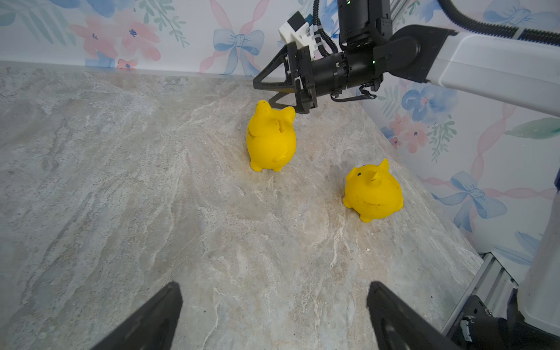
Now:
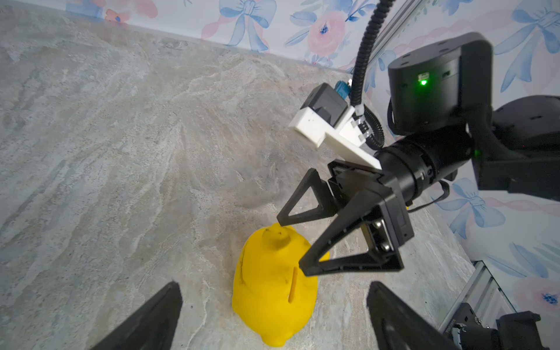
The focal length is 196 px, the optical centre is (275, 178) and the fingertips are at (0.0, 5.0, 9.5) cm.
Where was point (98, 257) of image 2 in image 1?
[122, 272]
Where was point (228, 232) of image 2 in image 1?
[233, 242]
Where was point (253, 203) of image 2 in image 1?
[255, 214]
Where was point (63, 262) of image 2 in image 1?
[94, 279]
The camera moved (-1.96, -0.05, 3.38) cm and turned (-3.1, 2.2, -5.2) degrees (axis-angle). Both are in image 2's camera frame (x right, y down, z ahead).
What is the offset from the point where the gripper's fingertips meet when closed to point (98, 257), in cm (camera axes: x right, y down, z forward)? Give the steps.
Same point in image 1: (122, 272)
Lens distortion: small, but non-square pixels can throw off triangulation
Estimated depth ≈ 21.7 cm
Right of the camera ≈ -19.8 cm
Down from the camera ≈ 8.2 cm
From the fingertips = (right, down, depth) - fingertips = (-19.8, 8.2, 21.7) - (0.0, 5.0, 9.5) = (-19.8, 3.2, 12.2) cm
Between the fingers? no
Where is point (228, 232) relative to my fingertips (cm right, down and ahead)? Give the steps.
Same point in image 1: (233, 242)
Lens distortion: small
Without the rotation = (233, 242) rotated by (3.1, -2.2, 5.2) degrees = (221, 227)
Shift in x = 221 - 228 = -7 px, too small to triangulate
Estimated depth ≈ 29.0 cm
Right of the camera ≈ -7.1 cm
Down from the camera ≈ 7.5 cm
From the fingertips = (right, down, depth) - fingertips = (-7.1, 7.5, 29.0) - (0.0, 5.0, 9.5) = (-7.1, 2.5, 19.5) cm
Between the fingers? no
